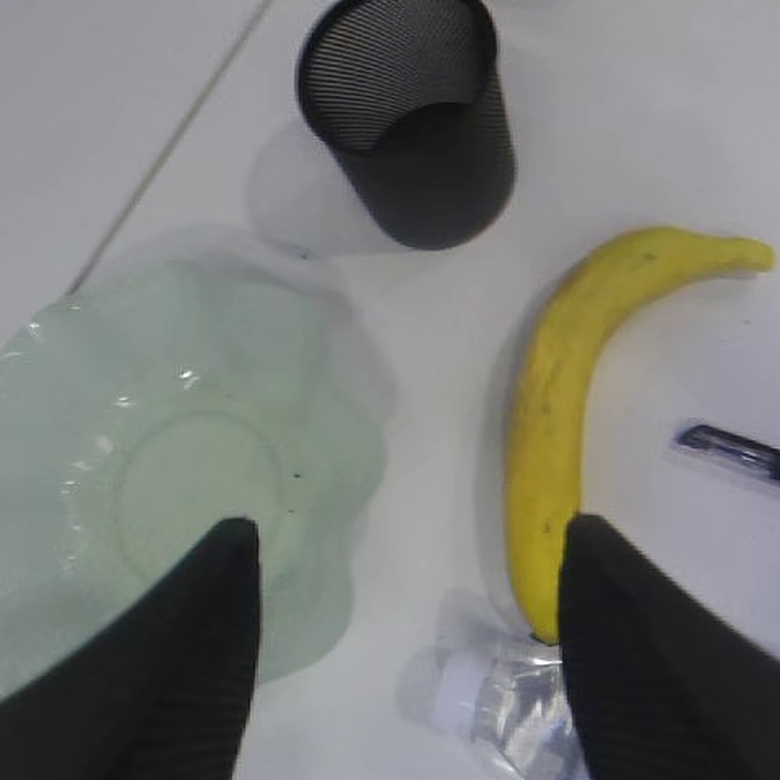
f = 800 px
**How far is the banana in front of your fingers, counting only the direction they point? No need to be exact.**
about 24 cm

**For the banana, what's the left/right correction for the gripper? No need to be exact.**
right 11 cm

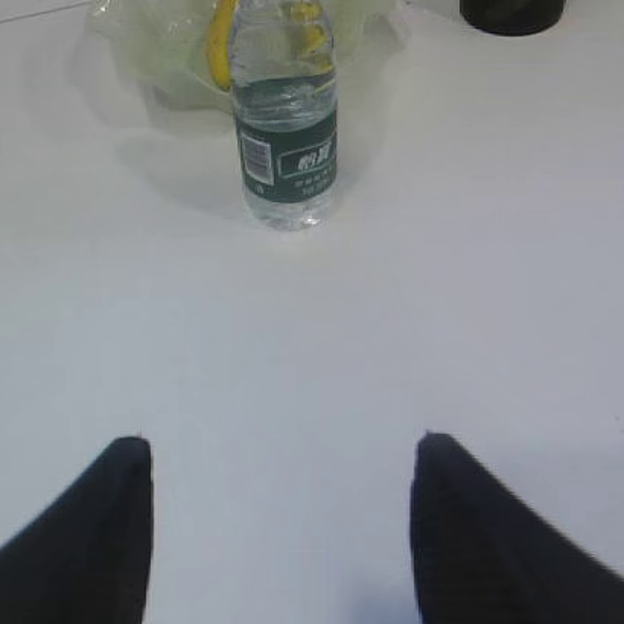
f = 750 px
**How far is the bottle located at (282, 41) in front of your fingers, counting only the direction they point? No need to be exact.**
about 30 cm

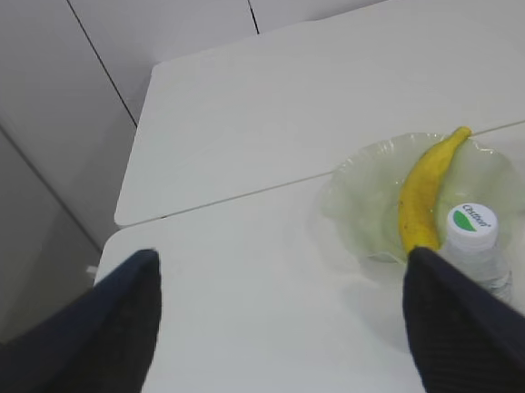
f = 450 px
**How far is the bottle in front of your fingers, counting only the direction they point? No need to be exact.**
about 17 cm

